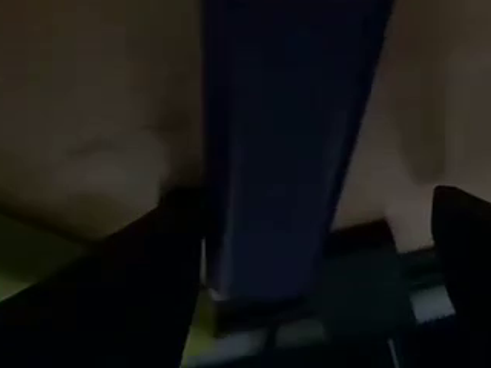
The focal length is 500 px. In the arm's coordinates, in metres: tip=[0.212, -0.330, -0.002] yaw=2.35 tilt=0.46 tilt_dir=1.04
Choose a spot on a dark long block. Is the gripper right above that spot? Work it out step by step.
Dark long block: pixel (289, 103)
Spot straight below the gripper: (322, 207)
Error right in the picture ≈ -0.009 m
Error up in the picture ≈ 0.040 m
Picture right, in the arm's axes = (cos(yaw), sin(yaw)) = (cos(2.35), sin(2.35)) = (-0.703, 0.711)
Picture up, in the arm's axes = (-sin(yaw), cos(yaw)) = (-0.711, -0.703)
Move = error right × picture right + error up × picture up = -0.009 × (-0.703, 0.711) + 0.040 × (-0.711, -0.703) = (-0.022, -0.035) m
Goal = tip + move = (0.212, -0.330) + (-0.022, -0.035) = (0.190, -0.365) m
Length of the move = √((-0.022)² + (-0.035)²) = 0.041 m
Lined up (within 0.02 m)? 0.041 ≥ 0.02, so no
